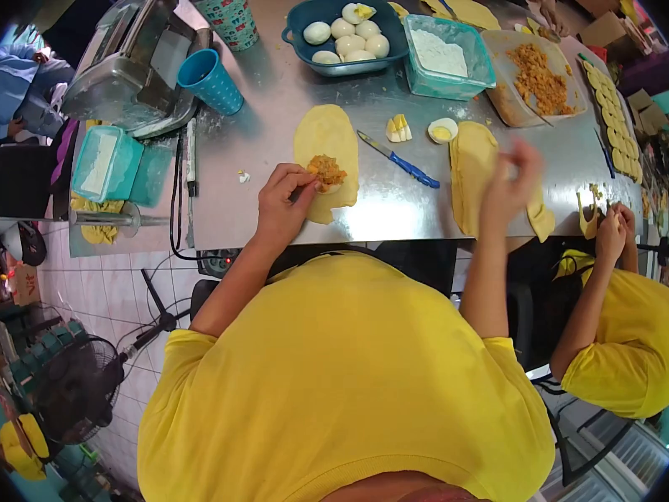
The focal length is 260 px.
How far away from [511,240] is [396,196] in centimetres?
32.6

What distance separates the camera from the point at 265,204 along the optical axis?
0.319 metres

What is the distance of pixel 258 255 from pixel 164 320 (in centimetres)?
102.6

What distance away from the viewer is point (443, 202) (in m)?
0.385

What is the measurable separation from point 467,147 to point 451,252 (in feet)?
0.850

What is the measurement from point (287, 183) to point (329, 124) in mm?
134

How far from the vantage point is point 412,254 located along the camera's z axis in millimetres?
525

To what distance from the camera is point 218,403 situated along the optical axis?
14.8cm

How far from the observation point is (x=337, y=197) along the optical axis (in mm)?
376

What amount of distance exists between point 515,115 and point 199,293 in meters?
0.700

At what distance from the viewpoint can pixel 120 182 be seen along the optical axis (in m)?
0.342

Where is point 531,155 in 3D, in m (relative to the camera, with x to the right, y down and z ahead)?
(0.384, -0.187, 0.366)

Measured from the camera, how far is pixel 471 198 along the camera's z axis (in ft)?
1.198

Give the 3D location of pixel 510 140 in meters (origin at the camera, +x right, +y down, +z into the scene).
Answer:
(0.326, -0.206, 0.362)

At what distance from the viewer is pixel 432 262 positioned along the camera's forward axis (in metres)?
0.528

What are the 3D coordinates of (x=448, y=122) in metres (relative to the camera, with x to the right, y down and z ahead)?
(0.184, -0.207, 0.348)

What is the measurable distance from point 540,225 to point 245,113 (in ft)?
1.908

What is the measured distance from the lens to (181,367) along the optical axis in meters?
0.217

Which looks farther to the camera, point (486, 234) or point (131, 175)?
point (131, 175)
